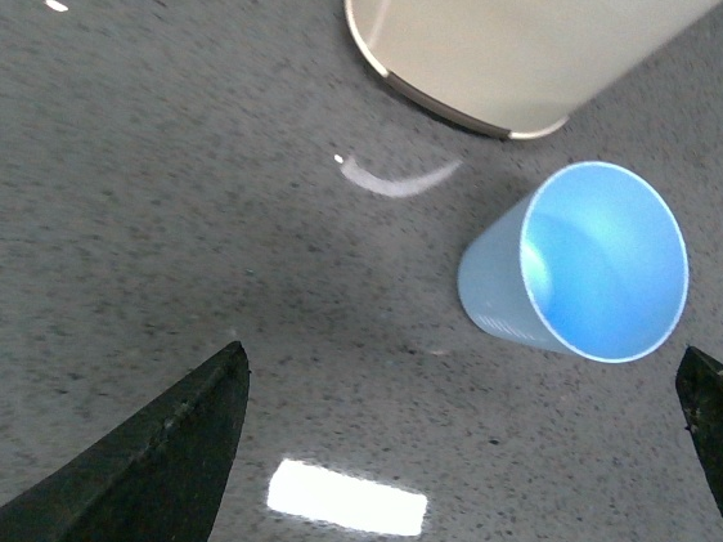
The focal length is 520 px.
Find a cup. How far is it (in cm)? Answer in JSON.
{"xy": [579, 272], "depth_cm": 25.6}
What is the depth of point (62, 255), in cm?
21.1
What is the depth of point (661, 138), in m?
0.33
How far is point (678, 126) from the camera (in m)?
0.34
